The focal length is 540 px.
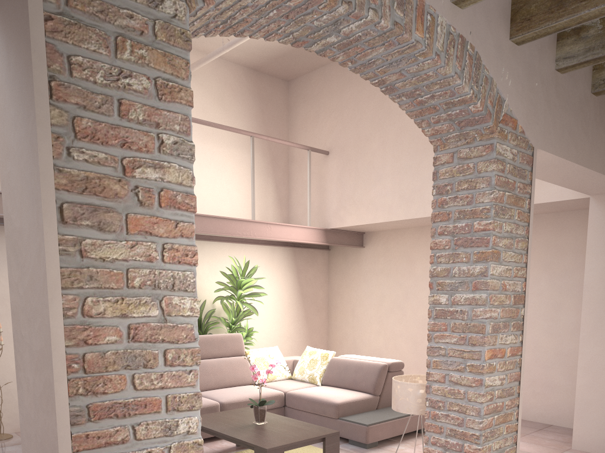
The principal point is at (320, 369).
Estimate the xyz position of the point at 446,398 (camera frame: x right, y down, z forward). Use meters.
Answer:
(0.74, 0.17, 3.17)

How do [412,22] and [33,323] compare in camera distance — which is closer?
[33,323]

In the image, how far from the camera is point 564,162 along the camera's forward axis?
3.42m

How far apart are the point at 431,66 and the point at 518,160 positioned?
822 millimetres

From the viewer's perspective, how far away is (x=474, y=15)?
8.31ft

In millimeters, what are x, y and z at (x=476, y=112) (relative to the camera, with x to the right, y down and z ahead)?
(785, -1297, 2699)

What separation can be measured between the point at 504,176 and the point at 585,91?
1.16 metres

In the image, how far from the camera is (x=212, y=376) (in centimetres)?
563

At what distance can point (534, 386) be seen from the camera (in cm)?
588

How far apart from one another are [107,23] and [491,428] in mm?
2606

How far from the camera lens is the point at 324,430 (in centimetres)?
415

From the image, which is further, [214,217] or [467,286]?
[214,217]

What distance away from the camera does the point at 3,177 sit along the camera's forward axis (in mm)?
1600

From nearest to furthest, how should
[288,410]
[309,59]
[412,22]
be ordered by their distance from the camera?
[412,22]
[288,410]
[309,59]

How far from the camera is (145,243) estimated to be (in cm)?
156

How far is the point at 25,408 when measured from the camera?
1.67m

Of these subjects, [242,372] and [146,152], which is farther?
[242,372]

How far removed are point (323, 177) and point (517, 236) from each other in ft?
14.6

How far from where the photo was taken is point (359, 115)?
6.46 meters

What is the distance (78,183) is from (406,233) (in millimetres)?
5930

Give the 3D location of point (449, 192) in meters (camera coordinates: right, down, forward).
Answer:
(0.73, -1.00, 3.02)

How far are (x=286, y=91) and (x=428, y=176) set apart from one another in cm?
279

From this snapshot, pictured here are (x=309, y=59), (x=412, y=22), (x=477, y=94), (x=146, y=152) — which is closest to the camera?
(x=146, y=152)
